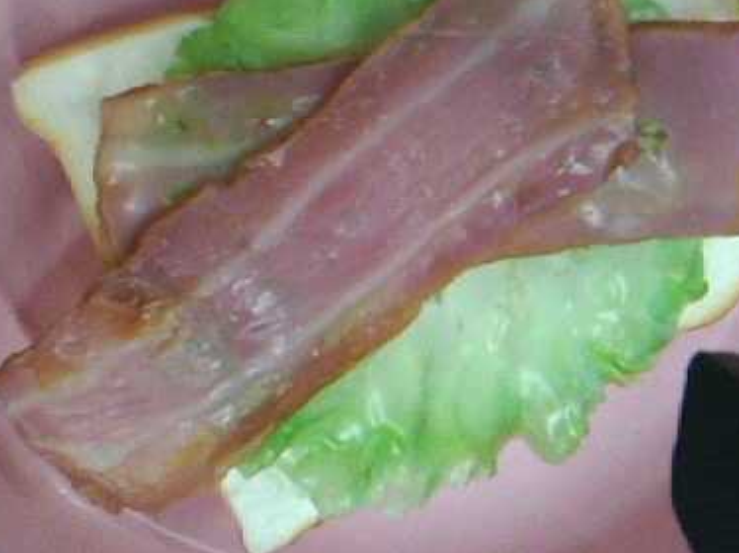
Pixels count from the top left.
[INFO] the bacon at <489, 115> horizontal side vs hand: Right.
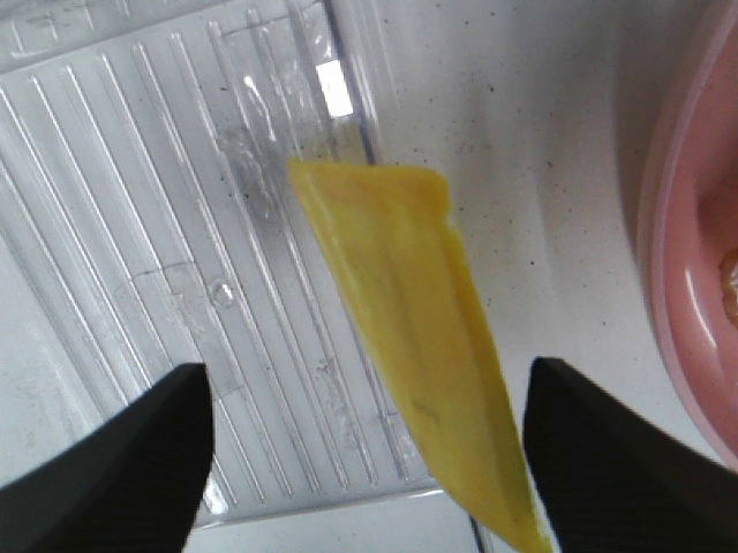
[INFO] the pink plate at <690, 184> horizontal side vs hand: Right.
